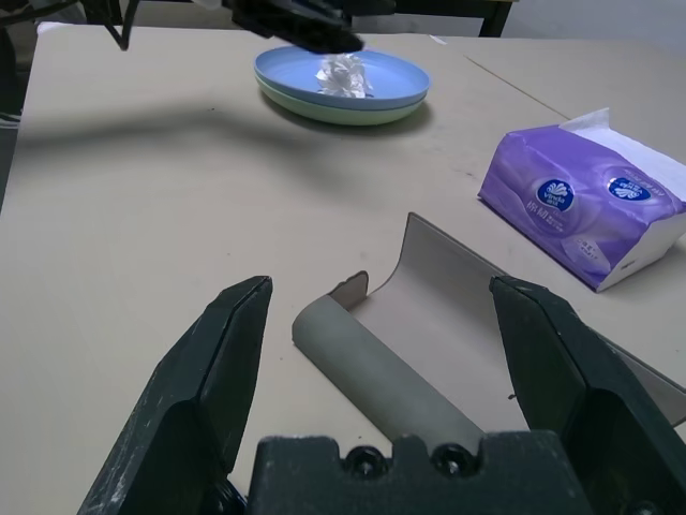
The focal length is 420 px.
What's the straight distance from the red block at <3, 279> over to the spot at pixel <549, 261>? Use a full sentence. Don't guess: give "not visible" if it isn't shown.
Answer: not visible
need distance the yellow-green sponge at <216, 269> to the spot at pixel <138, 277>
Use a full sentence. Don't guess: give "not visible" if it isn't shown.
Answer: not visible
